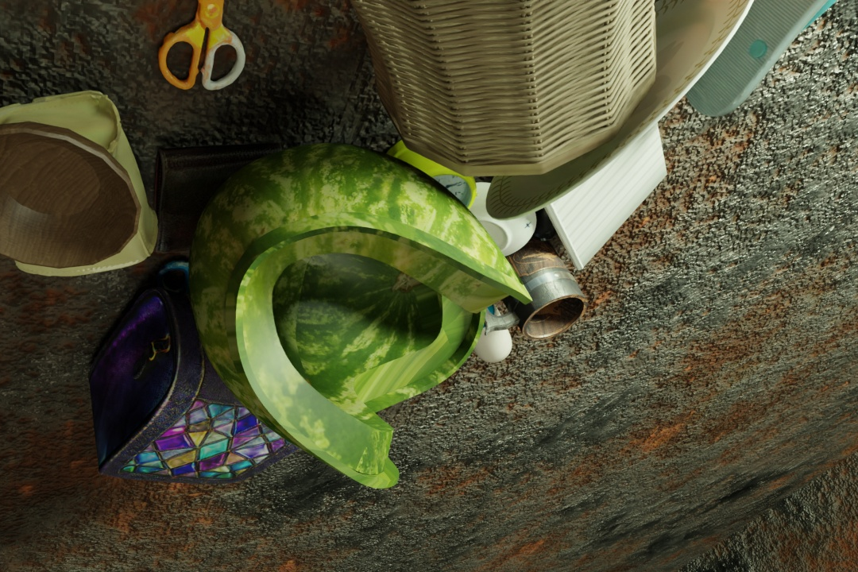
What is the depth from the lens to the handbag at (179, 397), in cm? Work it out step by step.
Edge pixels: (96, 448), (294, 448)
Physical size parallel to the image plane ≈ 19.7 cm
Size in pixels = 294 - 96 = 198 px
Focal length ≈ 730 px
Depth = focal length × physical size / size in pixels = 730 × 19.7 / 198 = 72.6 cm
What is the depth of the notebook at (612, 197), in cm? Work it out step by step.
Edge pixels: (560, 240), (665, 161)
Physical size parallel to the image plane ≈ 12.9 cm
Size in pixels = √((665 - 560)² + (240 - 161)²) = 131 px
Depth = focal length × physical size / size in pixels = 730 × 12.9 / 131 = 71.9 cm
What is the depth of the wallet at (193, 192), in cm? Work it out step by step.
Edge pixels: (159, 149), (280, 149)
Physical size parallel to the image plane ≈ 10.2 cm
Size in pixels = 280 - 159 = 121 px
Depth = focal length × physical size / size in pixels = 730 × 10.2 / 121 = 61.5 cm
